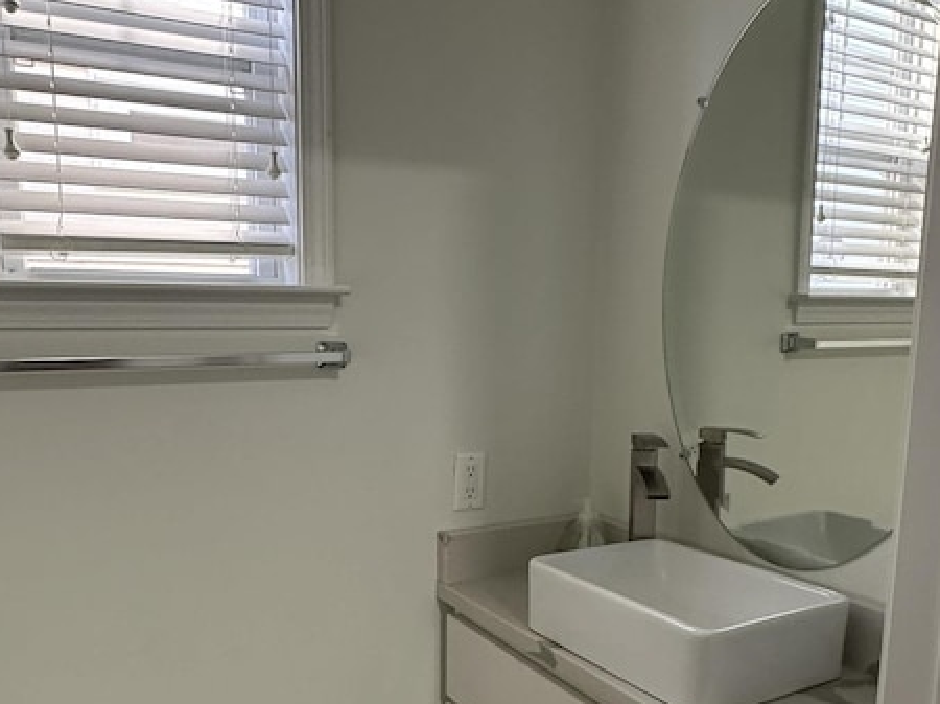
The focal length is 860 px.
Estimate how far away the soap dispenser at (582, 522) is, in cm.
185.9
